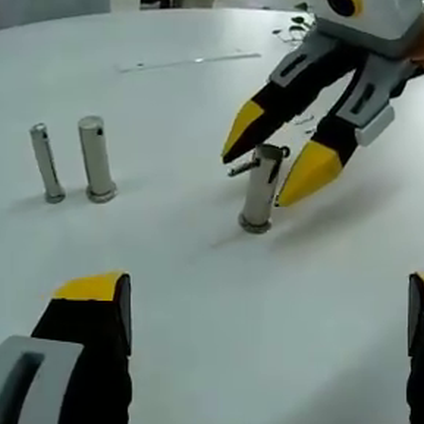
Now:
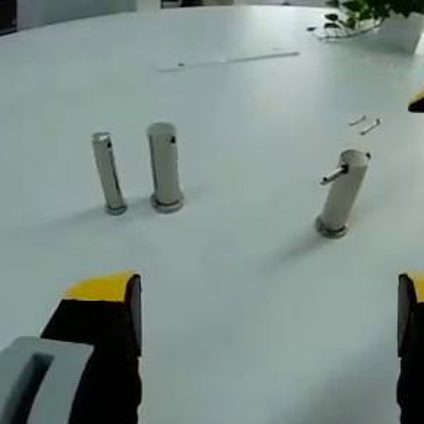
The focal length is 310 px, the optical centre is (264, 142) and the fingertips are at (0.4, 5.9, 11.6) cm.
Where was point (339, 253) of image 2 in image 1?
[262, 247]
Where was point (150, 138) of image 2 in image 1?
[80, 131]
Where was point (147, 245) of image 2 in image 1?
[81, 234]
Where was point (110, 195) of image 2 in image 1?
[49, 185]
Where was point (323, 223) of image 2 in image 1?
[245, 218]
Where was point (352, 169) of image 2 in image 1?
[264, 162]
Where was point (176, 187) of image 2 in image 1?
[107, 178]
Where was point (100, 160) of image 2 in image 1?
[38, 151]
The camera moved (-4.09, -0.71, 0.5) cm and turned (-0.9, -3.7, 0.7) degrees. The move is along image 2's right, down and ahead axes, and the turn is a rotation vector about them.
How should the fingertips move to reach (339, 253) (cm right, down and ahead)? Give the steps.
In image 1: (262, 247)
Lens distortion: too large to triangulate
Estimated depth: about 20.6 cm
Right of the camera: about 5.3 cm
Down from the camera: about 7.8 cm
From the fingertips = (right, down, depth) - fingertips = (5.3, 7.8, 20.6) - (0.4, 5.9, 11.6) = (4.9, 1.9, 9.0) cm
Between the fingers? no
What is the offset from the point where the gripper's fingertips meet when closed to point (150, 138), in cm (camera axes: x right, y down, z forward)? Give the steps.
In image 1: (80, 131)
Lens distortion: too large to triangulate
Estimated depth: about 19.0 cm
Right of the camera: about -7.3 cm
Down from the camera: about -0.3 cm
From the fingertips = (right, down, depth) - fingertips = (-7.3, -0.3, 19.0) - (0.4, 5.9, 11.6) = (-7.7, -6.2, 7.4) cm
Between the fingers? no
